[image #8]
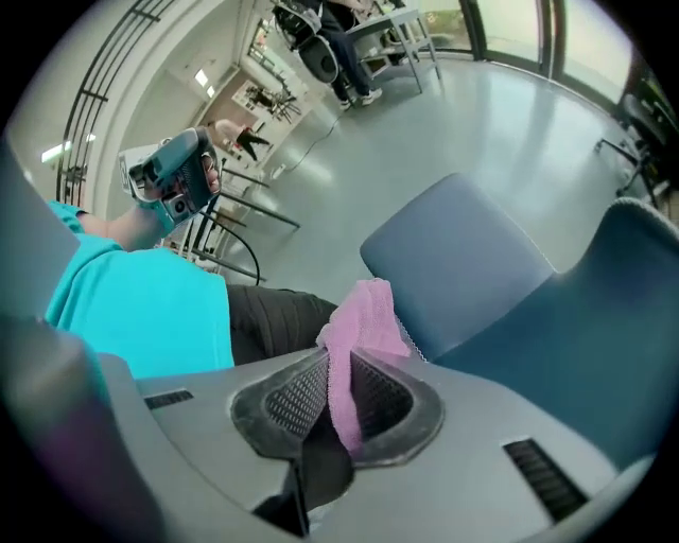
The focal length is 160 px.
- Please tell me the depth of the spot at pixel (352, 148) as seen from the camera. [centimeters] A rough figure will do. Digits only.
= 122
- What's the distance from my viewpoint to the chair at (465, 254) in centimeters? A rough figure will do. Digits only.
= 31
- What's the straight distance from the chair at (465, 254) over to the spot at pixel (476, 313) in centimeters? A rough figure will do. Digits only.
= 13
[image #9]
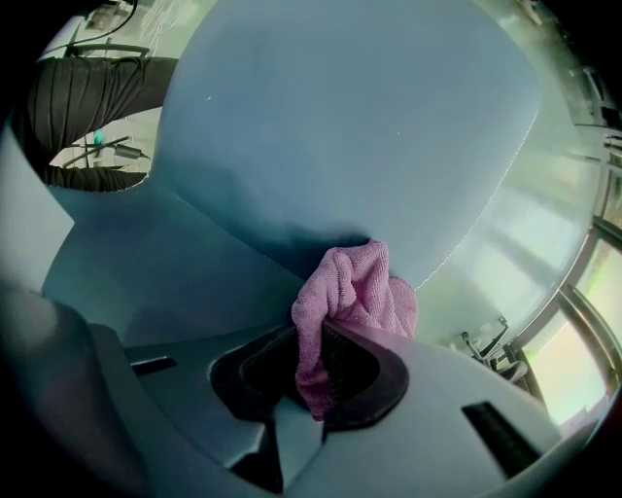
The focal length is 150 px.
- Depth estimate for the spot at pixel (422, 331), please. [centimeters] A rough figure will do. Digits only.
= 75
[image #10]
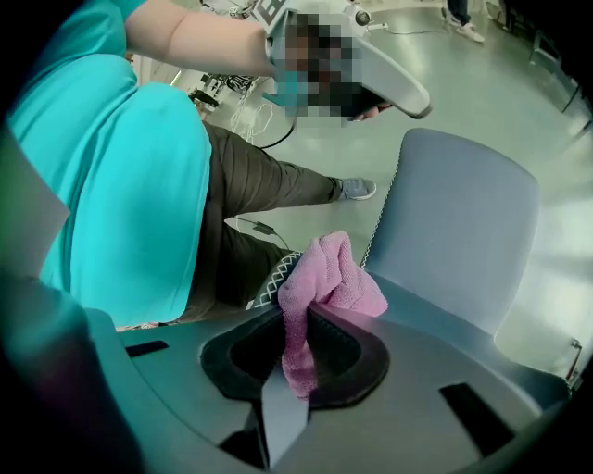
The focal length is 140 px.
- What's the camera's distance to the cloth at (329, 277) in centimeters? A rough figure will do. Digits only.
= 10
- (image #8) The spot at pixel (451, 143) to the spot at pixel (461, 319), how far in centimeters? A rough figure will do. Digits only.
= 115
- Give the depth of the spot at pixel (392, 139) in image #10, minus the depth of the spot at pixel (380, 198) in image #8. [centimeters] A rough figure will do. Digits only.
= -38
